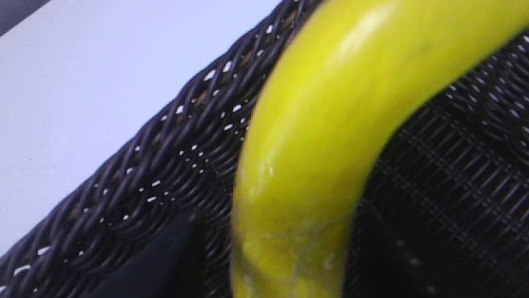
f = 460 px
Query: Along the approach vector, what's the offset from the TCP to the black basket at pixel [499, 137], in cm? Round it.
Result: Close to 11 cm.
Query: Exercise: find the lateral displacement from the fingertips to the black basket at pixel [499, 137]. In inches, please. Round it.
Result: Should be 4 in right.
